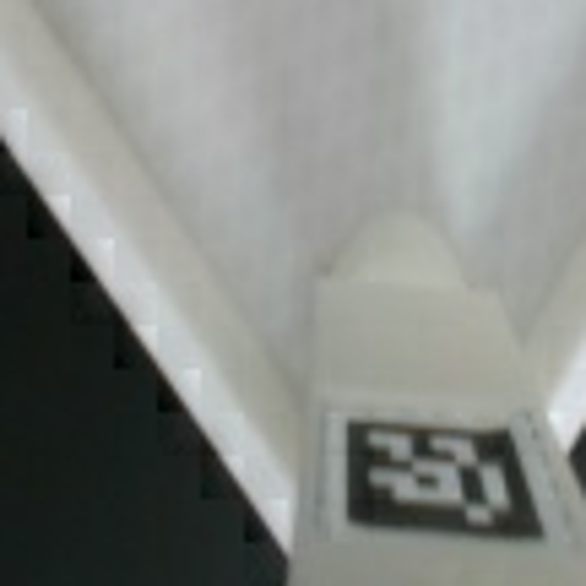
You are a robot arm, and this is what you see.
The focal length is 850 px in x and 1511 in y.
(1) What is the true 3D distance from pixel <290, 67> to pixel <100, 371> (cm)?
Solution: 5.5 cm.
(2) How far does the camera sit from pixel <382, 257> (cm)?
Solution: 16.9 cm.
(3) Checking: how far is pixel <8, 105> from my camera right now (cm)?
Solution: 15.3 cm.
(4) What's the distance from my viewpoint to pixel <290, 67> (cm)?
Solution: 17.4 cm.
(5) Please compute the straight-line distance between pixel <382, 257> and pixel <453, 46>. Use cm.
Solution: 2.8 cm.
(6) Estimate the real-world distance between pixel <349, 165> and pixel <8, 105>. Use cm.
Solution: 6.4 cm.
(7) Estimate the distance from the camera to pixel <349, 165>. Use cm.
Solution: 17.6 cm.
